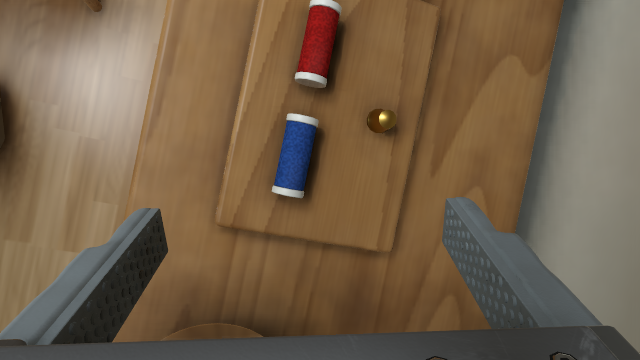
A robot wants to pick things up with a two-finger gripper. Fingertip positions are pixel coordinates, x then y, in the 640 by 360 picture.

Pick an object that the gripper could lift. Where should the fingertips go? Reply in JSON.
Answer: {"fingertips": [[262, 149], [320, 161]]}

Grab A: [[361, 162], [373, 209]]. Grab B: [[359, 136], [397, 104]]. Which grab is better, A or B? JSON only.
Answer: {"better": "B", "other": "misses"}

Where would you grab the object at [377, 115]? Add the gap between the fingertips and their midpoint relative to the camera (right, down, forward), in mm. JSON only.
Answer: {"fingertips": [[374, 95], [382, 145]], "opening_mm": 38, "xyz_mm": [44, -45, 307]}

